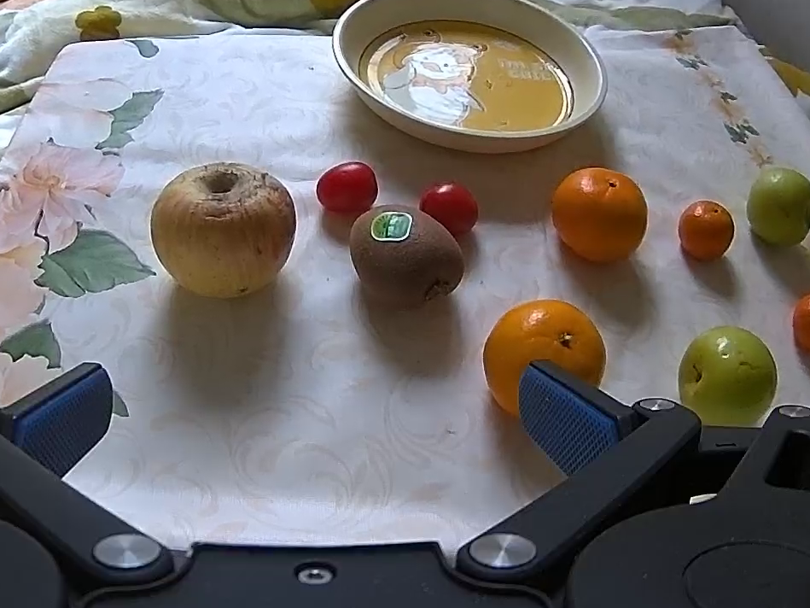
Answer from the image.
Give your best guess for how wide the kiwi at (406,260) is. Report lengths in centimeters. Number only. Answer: 5.0
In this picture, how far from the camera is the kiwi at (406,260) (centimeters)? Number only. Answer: 30.0
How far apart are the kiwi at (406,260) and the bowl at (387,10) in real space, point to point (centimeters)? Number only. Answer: 25.9
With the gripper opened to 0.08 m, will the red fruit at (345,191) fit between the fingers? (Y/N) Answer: Y.
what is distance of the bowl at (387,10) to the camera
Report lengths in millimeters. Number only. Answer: 481
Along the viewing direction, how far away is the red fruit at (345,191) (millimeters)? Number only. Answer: 356
